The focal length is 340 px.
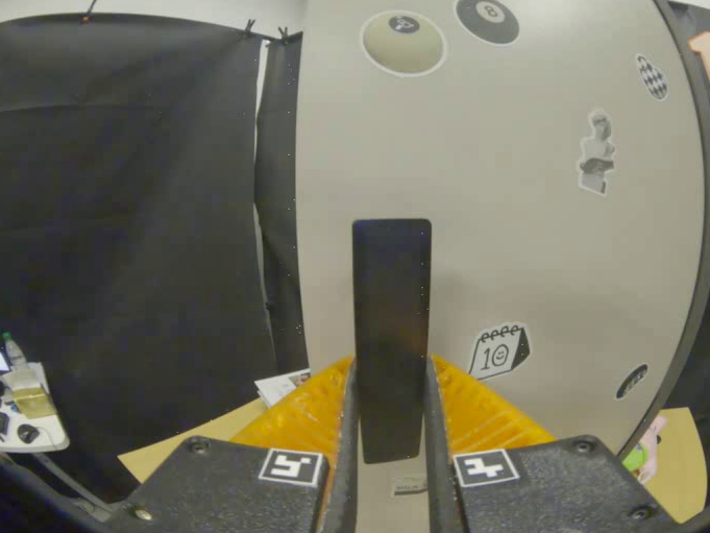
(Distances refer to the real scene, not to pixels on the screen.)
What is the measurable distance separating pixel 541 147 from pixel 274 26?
1583 millimetres

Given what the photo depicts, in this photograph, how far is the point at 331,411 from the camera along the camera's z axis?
10.1cm

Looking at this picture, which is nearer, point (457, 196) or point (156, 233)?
point (457, 196)

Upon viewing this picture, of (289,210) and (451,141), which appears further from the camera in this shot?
(289,210)

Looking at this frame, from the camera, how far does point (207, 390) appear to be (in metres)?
1.135

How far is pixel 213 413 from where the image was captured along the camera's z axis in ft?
3.772

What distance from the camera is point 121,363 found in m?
0.896

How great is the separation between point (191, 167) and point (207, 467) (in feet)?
3.833

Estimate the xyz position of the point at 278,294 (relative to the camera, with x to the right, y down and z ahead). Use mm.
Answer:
(-288, 124, 1265)

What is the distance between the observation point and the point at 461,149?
138mm

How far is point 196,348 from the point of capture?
1.099m

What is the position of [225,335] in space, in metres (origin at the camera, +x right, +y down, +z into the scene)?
(-0.479, 0.295, 1.180)

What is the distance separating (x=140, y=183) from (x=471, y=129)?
1087mm

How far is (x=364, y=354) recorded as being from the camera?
0.397ft

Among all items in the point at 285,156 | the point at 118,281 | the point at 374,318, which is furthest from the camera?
the point at 285,156

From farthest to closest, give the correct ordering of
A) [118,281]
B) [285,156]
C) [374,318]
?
[285,156] → [118,281] → [374,318]

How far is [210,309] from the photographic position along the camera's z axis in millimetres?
1129

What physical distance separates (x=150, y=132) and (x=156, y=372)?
2.990ft

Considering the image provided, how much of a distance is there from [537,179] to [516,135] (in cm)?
2.7

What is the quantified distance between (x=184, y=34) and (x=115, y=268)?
0.961m

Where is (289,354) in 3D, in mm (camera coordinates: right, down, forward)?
(-266, 403, 1313)

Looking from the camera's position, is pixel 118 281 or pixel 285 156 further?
pixel 285 156

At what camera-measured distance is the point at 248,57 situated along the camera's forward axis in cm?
106.4
